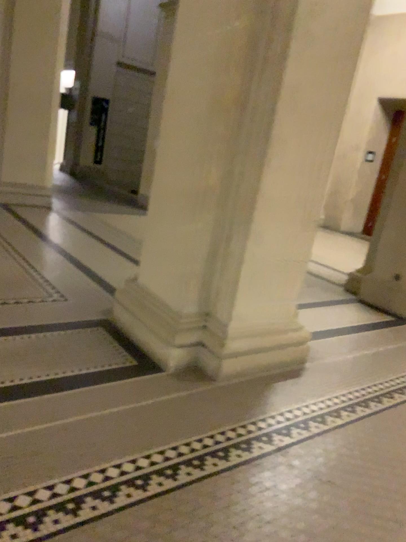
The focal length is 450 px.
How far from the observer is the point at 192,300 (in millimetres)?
2486

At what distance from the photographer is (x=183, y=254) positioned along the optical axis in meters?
2.44

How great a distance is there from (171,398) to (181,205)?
984 millimetres

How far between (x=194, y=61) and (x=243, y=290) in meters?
1.20

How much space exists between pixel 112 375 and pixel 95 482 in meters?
0.75

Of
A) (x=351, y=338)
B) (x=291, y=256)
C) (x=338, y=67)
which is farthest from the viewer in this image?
(x=351, y=338)

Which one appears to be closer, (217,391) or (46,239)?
(217,391)

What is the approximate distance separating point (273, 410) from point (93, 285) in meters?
1.84

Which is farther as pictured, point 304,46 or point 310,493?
point 304,46

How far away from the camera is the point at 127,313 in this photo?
271 centimetres

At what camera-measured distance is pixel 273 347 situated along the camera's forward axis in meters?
2.62

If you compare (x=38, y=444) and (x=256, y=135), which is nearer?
(x=38, y=444)

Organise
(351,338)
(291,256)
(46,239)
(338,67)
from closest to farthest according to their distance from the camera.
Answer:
(338,67), (291,256), (351,338), (46,239)

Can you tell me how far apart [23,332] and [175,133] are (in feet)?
4.48

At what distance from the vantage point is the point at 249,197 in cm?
230

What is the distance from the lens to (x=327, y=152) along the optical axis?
8.27 ft

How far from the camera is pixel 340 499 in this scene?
1682 millimetres

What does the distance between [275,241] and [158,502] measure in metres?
1.44

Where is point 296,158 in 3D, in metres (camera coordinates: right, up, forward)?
(0.49, 0.56, 2.39)

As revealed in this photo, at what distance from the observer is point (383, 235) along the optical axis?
432 centimetres

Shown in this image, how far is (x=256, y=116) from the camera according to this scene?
222cm

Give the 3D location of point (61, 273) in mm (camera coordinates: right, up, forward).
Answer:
(-1132, -65, 3648)

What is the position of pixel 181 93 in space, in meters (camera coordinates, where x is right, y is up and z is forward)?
(-0.11, 0.90, 2.39)
